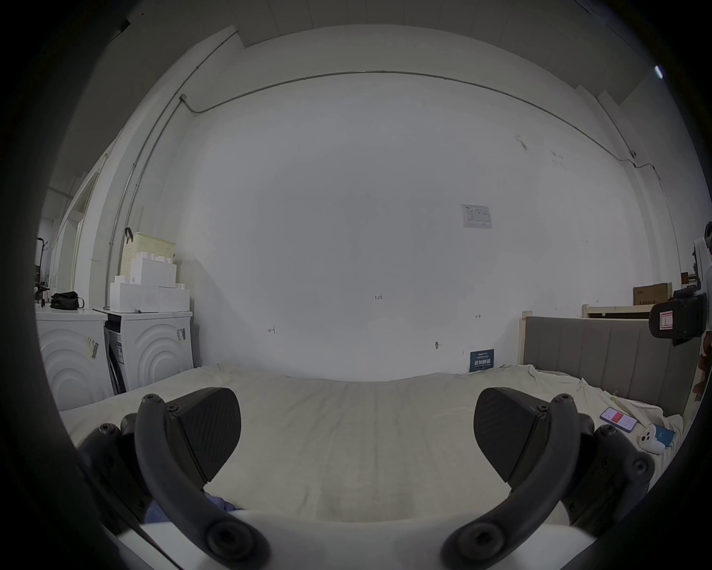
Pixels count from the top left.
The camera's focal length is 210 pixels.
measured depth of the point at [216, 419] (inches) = 2.3
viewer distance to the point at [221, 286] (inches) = 49.4
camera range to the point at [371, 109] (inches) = 51.8
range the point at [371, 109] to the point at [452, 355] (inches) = 75.4
